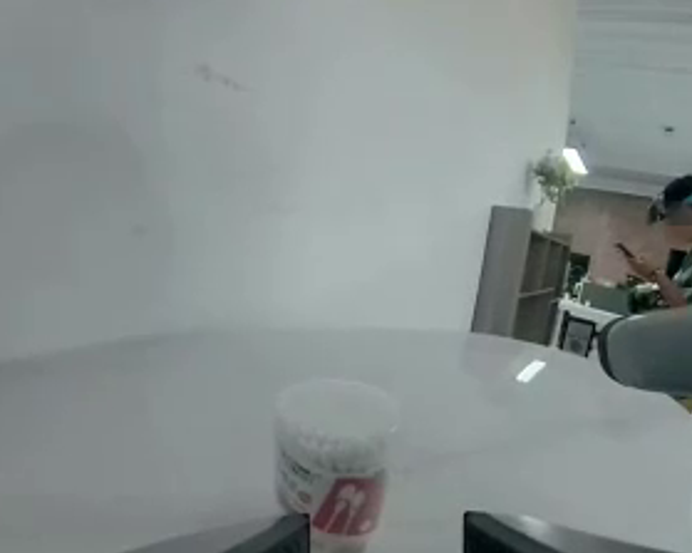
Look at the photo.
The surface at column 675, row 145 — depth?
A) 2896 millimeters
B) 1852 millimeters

A

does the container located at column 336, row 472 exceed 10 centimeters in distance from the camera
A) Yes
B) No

A

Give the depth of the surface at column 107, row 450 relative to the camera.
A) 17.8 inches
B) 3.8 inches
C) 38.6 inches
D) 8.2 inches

D

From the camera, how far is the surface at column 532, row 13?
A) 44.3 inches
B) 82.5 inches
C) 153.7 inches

A

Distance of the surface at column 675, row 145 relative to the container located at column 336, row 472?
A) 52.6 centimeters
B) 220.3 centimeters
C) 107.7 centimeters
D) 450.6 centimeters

D

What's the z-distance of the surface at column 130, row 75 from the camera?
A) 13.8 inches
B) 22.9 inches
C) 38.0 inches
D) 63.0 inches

A

